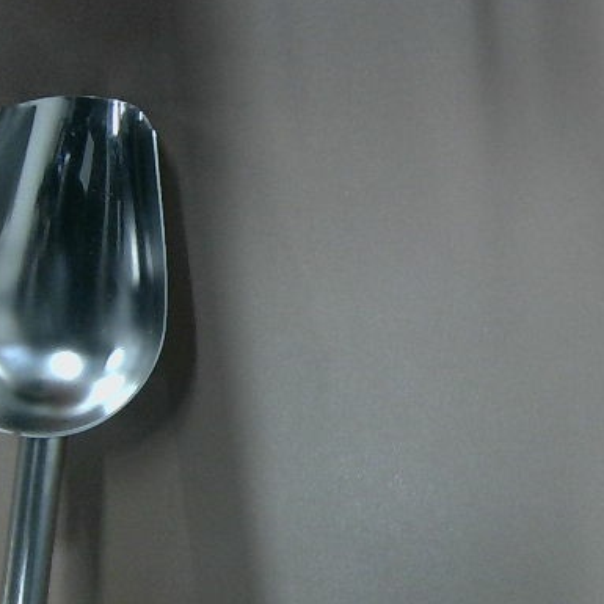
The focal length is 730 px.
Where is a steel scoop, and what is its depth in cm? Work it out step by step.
Location: (50, 286)
Edges: (47, 98), (47, 600)
Size in the image = 600 - 98 = 502 px
Real size ≈ 21.8 cm
Distance from the camera = focal length * real size / size in the image = 730 * 21.8 / 502 = 31.7 cm
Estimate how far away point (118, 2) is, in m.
0.330
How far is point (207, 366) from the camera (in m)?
0.352
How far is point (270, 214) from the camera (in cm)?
34.5
